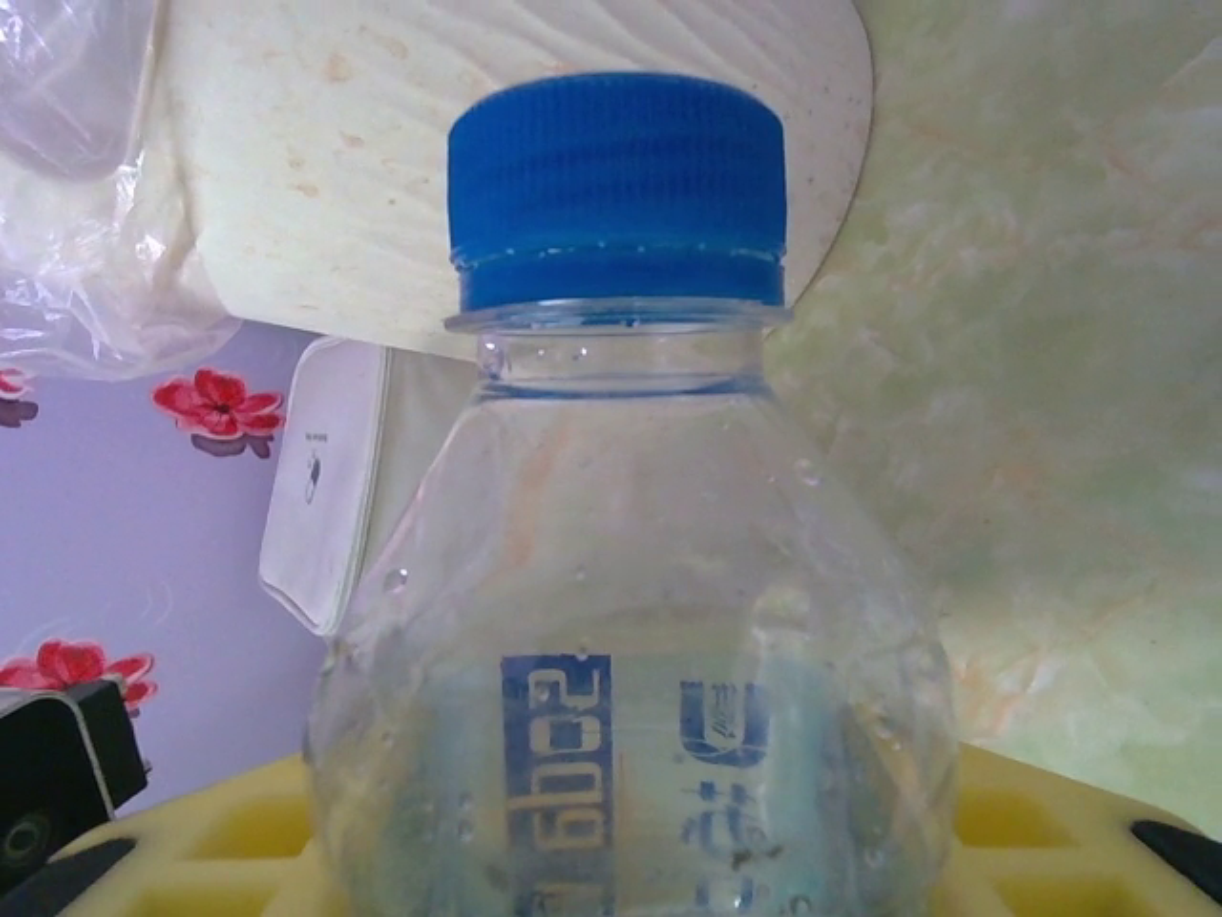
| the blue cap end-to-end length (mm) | 35 |
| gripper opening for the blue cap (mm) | 21 |
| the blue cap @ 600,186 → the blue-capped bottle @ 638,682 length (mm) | 45 |
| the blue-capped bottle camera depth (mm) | 64 |
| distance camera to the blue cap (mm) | 68 |
